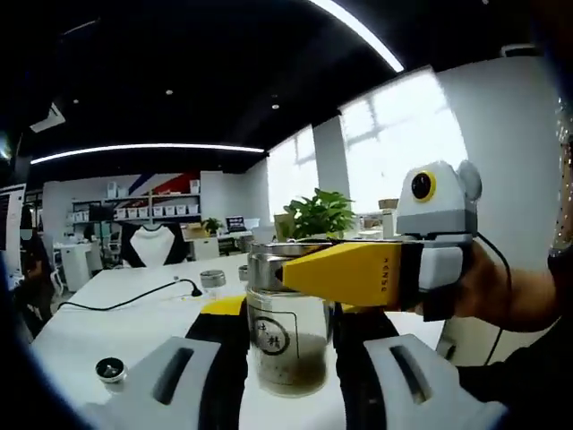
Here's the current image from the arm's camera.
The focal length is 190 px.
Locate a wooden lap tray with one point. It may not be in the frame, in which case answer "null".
null
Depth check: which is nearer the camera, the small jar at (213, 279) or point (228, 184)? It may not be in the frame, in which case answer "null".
the small jar at (213, 279)
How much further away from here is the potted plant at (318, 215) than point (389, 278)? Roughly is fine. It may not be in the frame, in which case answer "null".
roughly 0.9 m
